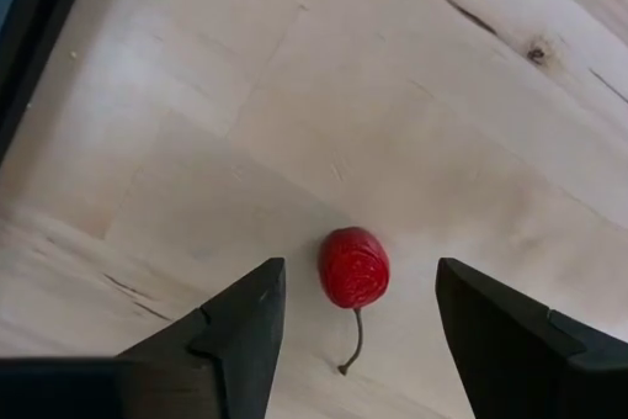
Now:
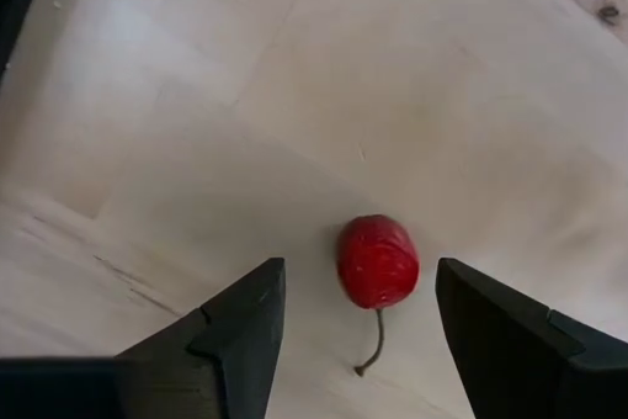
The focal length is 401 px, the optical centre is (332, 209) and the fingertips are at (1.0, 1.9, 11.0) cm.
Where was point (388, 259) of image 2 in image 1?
[363, 264]
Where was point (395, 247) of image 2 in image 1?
[369, 253]
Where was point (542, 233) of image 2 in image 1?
[493, 239]
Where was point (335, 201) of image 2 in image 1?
[315, 216]
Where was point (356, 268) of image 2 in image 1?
[336, 273]
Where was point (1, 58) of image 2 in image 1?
[23, 100]
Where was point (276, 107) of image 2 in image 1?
[263, 136]
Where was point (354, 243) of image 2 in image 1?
[333, 251]
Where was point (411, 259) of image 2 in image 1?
[383, 264]
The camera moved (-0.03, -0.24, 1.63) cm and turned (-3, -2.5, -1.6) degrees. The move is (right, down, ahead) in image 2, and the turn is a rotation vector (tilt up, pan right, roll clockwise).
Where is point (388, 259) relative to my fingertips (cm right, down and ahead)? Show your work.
In image 1: (363, 264)
Lens distortion: small
With the camera's turn undone = (363, 264) rotated by (3, 2.5, 1.6) degrees = (379, 244)
Parallax in y = 244 - 259 = -15 px
Pixels from centre = 244 - 209 = 35 px
Depth = (focal length × move down - pixels from centre × move ahead) / parallax = (401 × (-0.24) - 35 × 1.63) / (-15) = (-96.24 - 57.05) / (-15) = -153.29 / (-15) = 10.2 cm
Right of the camera = (x - centre x) × depth / focal length = (388 - 332) × 10.2 / 401 = 1.4 cm
Down from the camera = (y - centre y) × depth / focal length = (259 - 209) × 10.2 / 401 = 1.3 cm
From the fingertips = (right, down, depth) - fingertips = (1.4, 1.3, 10.2) - (1.0, 1.9, 11.0) = (0.4, -0.6, -0.8) cm
Would the fingertips close on that exact spot? yes
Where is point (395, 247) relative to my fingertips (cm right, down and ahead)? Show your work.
In image 1: (369, 253)
Lens distortion: small
With the camera's turn undone = (369, 253) rotated by (3, 2.5, 1.6) degrees = (386, 233)
Parallax in y = 233 - 247 = -14 px
Pixels from centre = 233 - 209 = 24 px
Depth = (focal length × move down - pixels from centre × move ahead) / parallax = (401 × (-0.24) - 24 × 1.63) / (-14) = (-96.24 - 39.12) / (-14) = -135.36 / (-14) = 9.7 cm
Right of the camera = (x - centre x) × depth / focal length = (395 - 332) × 9.7 / 401 = 1.5 cm
Down from the camera = (y - centre y) × depth / focal length = (247 - 209) × 9.7 / 401 = 0.9 cm
From the fingertips = (right, down, depth) - fingertips = (1.5, 0.9, 9.7) - (1.0, 1.9, 11.0) = (0.5, -1.0, -1.3) cm
Would the fingertips close on that exact spot? maybe
